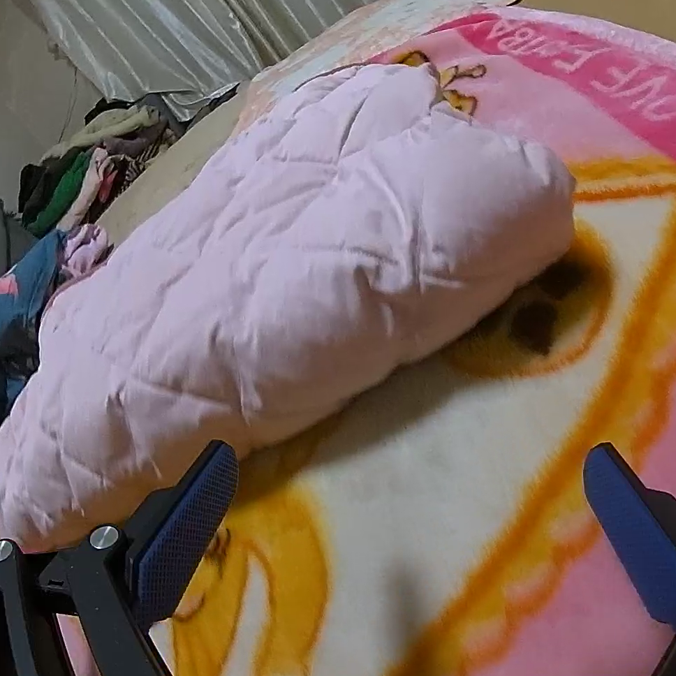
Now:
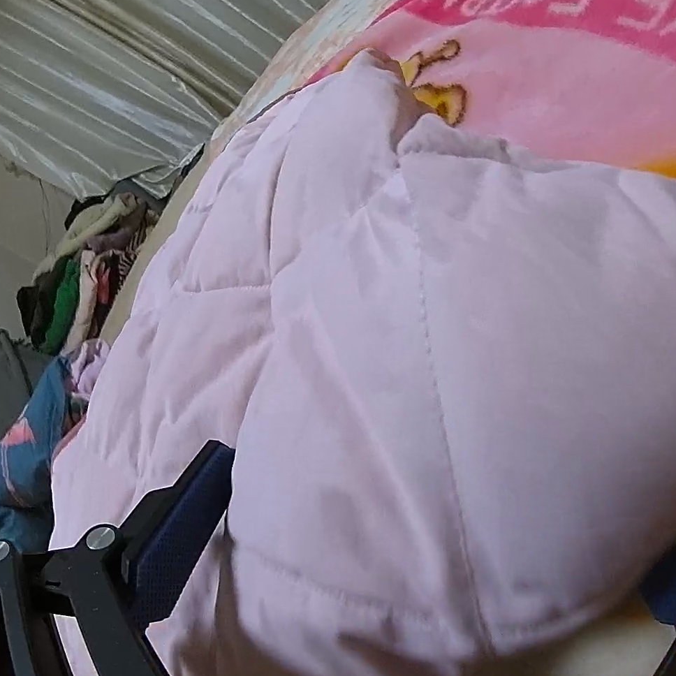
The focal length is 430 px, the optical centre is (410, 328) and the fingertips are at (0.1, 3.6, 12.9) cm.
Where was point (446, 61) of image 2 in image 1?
[472, 78]
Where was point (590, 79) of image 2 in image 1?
[555, 112]
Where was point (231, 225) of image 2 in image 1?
[318, 129]
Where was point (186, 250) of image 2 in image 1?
[277, 132]
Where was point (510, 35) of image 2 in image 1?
[521, 73]
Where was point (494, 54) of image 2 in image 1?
[506, 82]
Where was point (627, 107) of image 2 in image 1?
[567, 132]
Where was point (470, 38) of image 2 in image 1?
[494, 66]
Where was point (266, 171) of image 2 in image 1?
[347, 106]
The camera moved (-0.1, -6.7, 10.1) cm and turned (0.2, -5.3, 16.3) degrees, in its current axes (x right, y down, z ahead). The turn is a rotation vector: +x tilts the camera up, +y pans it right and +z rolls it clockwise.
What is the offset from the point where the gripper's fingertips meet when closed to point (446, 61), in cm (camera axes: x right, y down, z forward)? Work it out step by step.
In image 1: (472, 78)
Lens distortion: too large to triangulate
Depth by eye ≈ 25.3 cm
Right of the camera ≈ 2.5 cm
Down from the camera ≈ -18.4 cm
From the fingertips = (right, down, depth) − fingertips = (2.5, -18.4, 25.3) − (0.1, 3.6, 12.9) = (2.4, -22.0, 12.4) cm
Would closing now pinch that exact spot? no
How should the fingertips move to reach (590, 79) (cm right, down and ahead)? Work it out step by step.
In image 1: (555, 112)
Lens distortion: too large to triangulate
Depth by eye ≈ 15.6 cm
Right of the camera ≈ 8.0 cm
Down from the camera ≈ -11.2 cm
From the fingertips = (right, down, depth) − fingertips = (8.0, -11.2, 15.6) − (0.1, 3.6, 12.9) = (7.9, -14.8, 2.7) cm
Would closing now pinch that exact spot? no
